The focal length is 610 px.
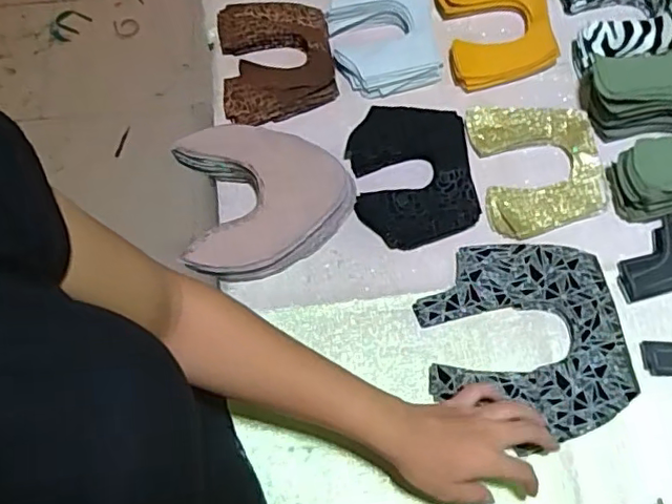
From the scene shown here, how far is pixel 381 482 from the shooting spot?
22.06 inches

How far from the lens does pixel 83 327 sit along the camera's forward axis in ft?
0.944

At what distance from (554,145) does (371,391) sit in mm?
384

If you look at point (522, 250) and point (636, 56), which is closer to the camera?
point (522, 250)

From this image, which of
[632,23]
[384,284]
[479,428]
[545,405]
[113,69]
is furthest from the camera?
[113,69]

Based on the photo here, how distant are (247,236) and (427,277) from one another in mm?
191

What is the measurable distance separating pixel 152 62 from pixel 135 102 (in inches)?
5.20

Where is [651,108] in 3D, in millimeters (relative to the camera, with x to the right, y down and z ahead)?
(345, -157, 666)

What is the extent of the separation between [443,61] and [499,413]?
1.426 feet

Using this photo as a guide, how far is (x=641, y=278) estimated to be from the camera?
0.620m

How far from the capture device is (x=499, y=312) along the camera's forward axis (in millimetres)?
616

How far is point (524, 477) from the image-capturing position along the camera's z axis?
19.29 inches

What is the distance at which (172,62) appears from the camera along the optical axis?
70.05 inches

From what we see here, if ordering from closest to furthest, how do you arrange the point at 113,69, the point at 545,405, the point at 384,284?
the point at 545,405
the point at 384,284
the point at 113,69

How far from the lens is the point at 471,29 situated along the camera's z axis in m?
0.782

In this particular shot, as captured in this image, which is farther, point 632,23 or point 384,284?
point 632,23

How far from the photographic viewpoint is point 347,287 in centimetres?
64.0

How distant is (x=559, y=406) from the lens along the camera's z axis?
56.4 centimetres

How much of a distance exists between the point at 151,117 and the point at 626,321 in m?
1.456

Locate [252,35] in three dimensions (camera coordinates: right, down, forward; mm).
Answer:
(-104, -270, 758)

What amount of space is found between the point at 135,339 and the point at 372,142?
0.447 meters

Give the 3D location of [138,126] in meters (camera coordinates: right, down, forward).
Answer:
(-0.566, -0.359, 1.743)

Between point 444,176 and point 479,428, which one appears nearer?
point 479,428
